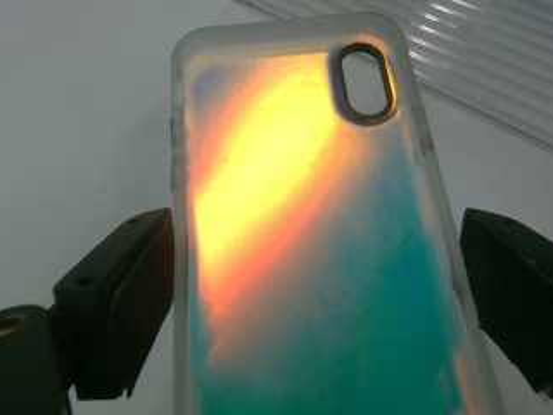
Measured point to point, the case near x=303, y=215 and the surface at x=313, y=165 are 13 millimetres apart.
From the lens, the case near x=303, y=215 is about 86 millimetres away.
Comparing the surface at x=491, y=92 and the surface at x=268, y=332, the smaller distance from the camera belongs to the surface at x=268, y=332.
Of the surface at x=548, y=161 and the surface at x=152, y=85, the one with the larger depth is the surface at x=152, y=85.
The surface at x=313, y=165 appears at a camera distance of 90 millimetres.
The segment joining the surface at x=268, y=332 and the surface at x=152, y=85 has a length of 144 millimetres.
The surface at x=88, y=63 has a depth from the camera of 187 millimetres.
